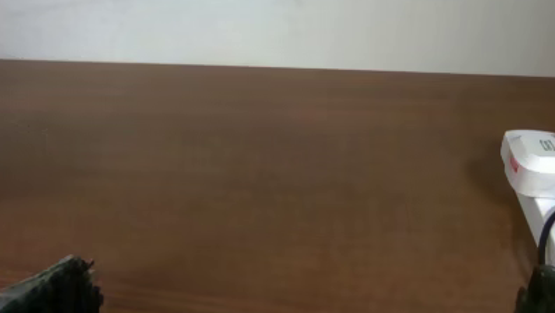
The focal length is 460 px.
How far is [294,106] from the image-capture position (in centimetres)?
52.7

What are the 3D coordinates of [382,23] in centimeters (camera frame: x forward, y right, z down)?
(56.3, 13.5, -17.1)

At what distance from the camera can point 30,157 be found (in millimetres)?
469

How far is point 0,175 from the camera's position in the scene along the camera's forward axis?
0.443 meters

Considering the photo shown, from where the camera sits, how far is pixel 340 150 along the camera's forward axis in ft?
1.466

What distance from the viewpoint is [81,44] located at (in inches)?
26.11

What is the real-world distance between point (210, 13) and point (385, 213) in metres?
0.376

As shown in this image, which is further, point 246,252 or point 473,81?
point 473,81

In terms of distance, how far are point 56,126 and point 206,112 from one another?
0.163 m

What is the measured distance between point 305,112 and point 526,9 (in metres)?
0.301

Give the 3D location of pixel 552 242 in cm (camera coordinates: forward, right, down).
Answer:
(29.8, 18.7, 5.9)

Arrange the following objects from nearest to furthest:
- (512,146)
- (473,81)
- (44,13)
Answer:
(512,146) < (473,81) < (44,13)

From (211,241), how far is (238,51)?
34.1 centimetres

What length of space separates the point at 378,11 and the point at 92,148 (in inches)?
14.51

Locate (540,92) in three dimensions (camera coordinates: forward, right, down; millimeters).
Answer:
(526, 322, -77)

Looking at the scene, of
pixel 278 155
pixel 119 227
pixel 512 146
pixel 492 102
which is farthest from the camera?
pixel 492 102

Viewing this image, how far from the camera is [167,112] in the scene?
53.4 centimetres

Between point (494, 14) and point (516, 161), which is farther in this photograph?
point (494, 14)

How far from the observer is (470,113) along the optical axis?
49.4cm

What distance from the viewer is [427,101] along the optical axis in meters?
0.521

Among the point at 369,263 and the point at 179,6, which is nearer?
the point at 369,263

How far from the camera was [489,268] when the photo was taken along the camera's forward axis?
0.314m

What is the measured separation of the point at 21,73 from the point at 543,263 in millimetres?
668
